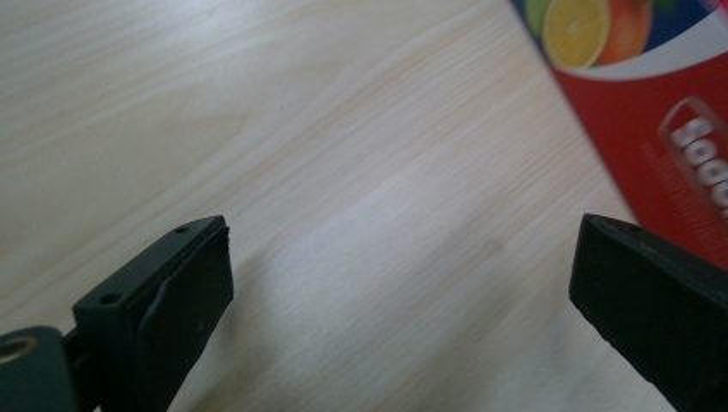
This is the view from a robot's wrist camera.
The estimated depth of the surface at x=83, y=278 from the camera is 106 millimetres.
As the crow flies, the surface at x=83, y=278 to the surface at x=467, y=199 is 119 millimetres.
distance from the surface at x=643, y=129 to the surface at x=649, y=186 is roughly 19 millimetres
